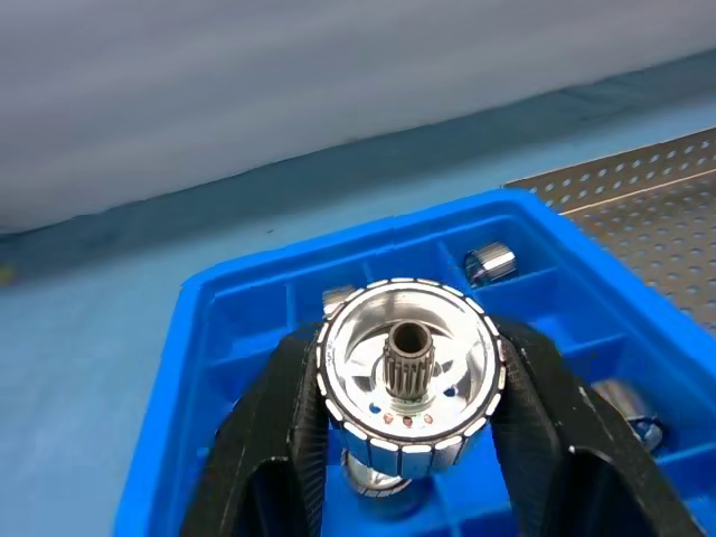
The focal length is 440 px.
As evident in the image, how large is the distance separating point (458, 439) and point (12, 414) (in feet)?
1.213

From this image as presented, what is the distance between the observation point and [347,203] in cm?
47.6

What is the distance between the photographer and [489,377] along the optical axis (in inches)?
3.15

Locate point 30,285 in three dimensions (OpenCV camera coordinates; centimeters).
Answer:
(-35.0, 1.1, 45.8)

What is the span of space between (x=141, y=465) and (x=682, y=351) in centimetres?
22.1

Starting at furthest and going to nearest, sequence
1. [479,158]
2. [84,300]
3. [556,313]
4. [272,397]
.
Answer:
1. [479,158]
2. [84,300]
3. [556,313]
4. [272,397]

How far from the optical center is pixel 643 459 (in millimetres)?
60

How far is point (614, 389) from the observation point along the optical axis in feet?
0.669

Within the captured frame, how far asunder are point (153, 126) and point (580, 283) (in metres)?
0.471

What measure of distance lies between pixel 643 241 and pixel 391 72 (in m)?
0.318

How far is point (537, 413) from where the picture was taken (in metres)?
0.068

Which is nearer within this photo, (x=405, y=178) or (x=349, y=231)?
(x=349, y=231)

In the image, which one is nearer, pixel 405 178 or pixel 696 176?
pixel 696 176

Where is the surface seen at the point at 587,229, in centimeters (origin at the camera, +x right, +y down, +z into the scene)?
(18.9, -3.7, 36.1)

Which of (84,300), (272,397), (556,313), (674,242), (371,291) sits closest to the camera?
(272,397)

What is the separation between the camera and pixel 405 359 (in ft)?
0.251

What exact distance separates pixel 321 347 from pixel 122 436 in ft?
0.870

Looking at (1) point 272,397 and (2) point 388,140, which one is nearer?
(1) point 272,397

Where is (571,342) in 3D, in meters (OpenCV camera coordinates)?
(0.118, 0.038, 0.245)

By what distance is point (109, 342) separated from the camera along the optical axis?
0.367 m

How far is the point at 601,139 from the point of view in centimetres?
48.4

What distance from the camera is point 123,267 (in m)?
0.460

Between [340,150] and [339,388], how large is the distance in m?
0.534
